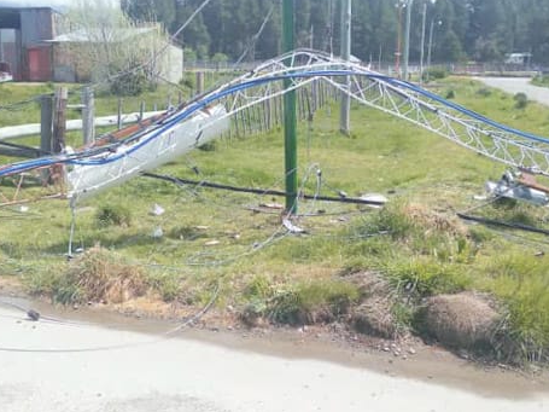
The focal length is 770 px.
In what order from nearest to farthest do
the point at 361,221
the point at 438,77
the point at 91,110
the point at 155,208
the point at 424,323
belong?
the point at 424,323, the point at 361,221, the point at 155,208, the point at 91,110, the point at 438,77

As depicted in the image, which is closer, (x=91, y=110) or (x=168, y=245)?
(x=168, y=245)

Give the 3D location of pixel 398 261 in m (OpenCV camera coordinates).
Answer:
(1.05, 0.47, 6.49)

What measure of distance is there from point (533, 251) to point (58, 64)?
58.9 m

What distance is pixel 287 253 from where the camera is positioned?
7757 millimetres

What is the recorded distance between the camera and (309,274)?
6.82 meters

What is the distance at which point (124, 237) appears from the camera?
866 centimetres

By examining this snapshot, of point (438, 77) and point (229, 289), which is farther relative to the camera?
point (438, 77)

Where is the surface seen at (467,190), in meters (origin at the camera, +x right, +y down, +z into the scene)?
(2.71, -0.22, 10.86)

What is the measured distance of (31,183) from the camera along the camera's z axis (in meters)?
12.1

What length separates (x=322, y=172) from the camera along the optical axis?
13609mm

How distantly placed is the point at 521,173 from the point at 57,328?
19.1 feet

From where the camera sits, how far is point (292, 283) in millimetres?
6473

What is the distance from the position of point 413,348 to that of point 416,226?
2220 mm

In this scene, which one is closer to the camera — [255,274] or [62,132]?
[255,274]

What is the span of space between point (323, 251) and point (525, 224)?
9.36 feet

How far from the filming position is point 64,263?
7.17 metres

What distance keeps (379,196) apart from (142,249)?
11.4ft

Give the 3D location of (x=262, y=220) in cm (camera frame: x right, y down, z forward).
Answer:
(-15, 18, 955)

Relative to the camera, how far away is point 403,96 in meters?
8.61

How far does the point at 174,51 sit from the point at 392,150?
35238 millimetres

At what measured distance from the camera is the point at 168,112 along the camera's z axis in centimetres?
885

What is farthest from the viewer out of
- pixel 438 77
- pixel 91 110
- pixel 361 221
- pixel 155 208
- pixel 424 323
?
pixel 438 77
